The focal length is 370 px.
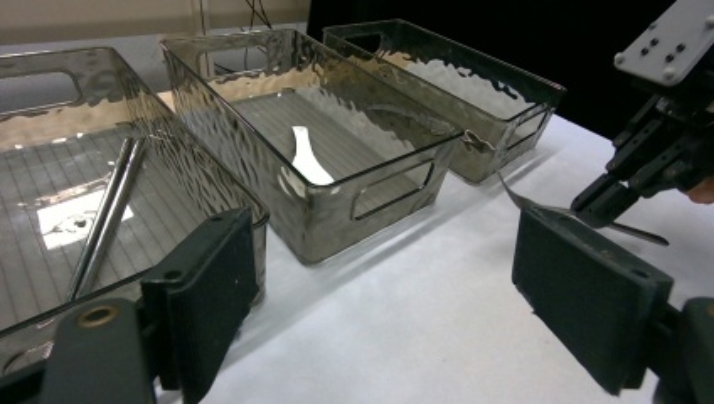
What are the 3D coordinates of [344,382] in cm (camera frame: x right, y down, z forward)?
(-0.7, 10.4, 21.0)

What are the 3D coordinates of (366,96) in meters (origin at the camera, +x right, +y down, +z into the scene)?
(0.010, -0.108, 0.375)

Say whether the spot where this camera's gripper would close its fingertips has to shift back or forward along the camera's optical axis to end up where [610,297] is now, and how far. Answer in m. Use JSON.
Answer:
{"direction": "back", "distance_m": 0.045}

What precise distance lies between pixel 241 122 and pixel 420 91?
0.195 meters

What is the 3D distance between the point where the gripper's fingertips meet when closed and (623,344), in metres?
0.064

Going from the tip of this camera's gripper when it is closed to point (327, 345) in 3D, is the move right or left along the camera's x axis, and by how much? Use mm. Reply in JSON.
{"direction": "left", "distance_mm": 28}

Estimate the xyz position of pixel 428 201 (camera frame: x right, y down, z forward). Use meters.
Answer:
(0.065, -0.001, 0.332)

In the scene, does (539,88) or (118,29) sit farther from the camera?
(118,29)

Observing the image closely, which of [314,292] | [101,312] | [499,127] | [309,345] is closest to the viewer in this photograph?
[101,312]

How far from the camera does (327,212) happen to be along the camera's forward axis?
0.237 metres

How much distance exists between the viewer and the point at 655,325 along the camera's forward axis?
6.4 cm

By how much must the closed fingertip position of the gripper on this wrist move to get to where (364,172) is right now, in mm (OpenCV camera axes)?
(-5, -27, 122)

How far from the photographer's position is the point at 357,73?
0.374 metres

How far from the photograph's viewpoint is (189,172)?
0.275m

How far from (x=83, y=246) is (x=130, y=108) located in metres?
0.157

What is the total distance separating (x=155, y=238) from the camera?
262mm

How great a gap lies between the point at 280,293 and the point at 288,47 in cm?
31.7

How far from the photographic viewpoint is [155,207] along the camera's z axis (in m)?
0.284

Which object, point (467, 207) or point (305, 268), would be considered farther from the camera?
point (467, 207)

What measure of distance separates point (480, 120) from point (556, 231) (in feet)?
0.922

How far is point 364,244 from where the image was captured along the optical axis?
0.958 feet

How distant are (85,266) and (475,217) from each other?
0.997 feet

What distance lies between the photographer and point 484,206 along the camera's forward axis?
1.159 ft

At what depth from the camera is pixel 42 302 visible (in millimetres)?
215

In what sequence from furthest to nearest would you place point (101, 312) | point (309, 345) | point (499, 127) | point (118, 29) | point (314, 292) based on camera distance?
1. point (118, 29)
2. point (499, 127)
3. point (314, 292)
4. point (309, 345)
5. point (101, 312)

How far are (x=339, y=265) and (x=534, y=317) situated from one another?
0.481 feet

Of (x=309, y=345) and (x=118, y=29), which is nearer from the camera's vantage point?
(x=309, y=345)
